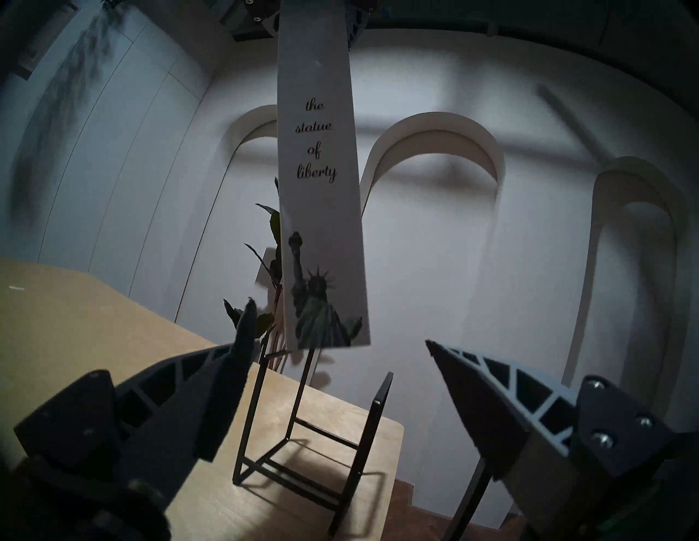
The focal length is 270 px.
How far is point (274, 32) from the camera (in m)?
0.173
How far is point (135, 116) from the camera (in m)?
1.700
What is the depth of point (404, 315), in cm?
157.7
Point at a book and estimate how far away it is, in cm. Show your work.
Location: (321, 188)
Edges: (279, 175), (358, 170)
Size in the image = √((358 − 279)² + (175 − 170)²) = 79 px
Real size ≈ 4.0 cm
Distance = focal length × real size / size in the image = 270 × 4.0 / 79 = 13.7 cm
